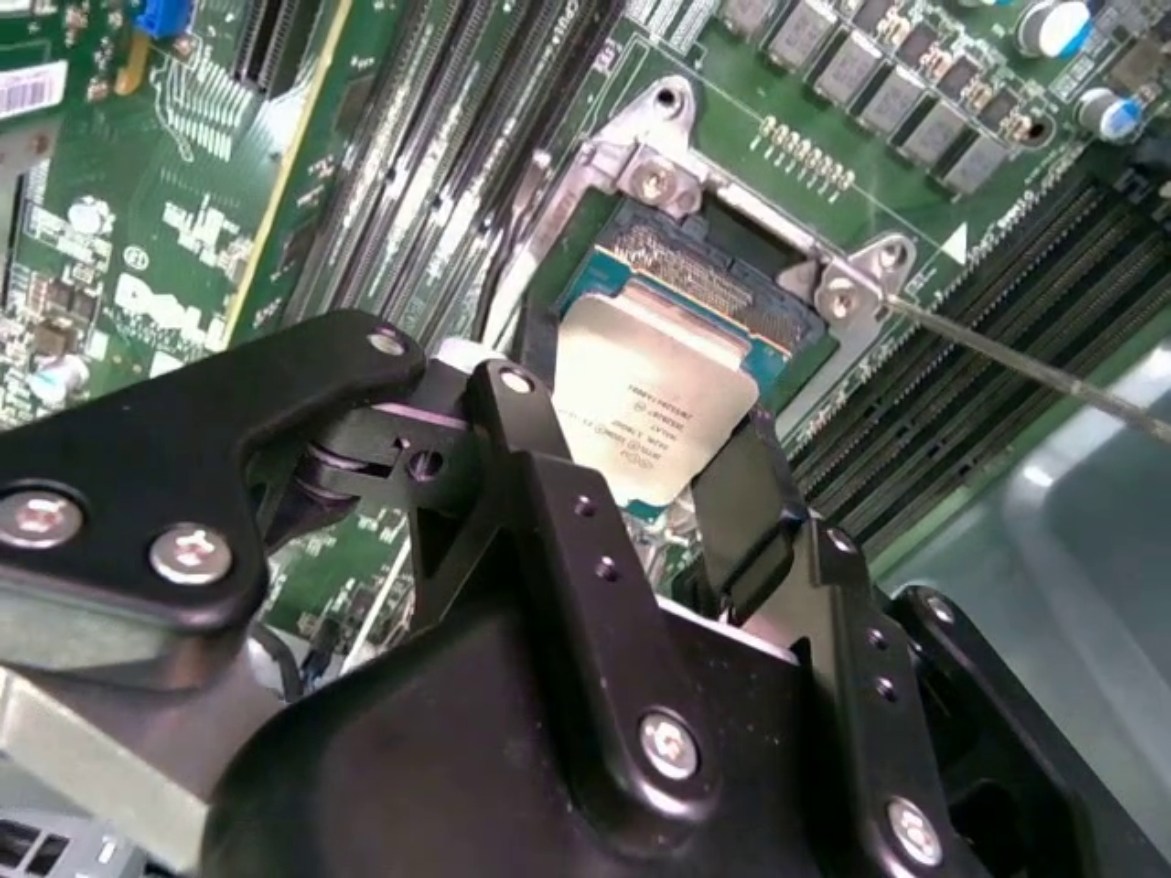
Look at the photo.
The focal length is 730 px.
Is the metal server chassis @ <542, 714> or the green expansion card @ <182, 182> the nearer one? The metal server chassis
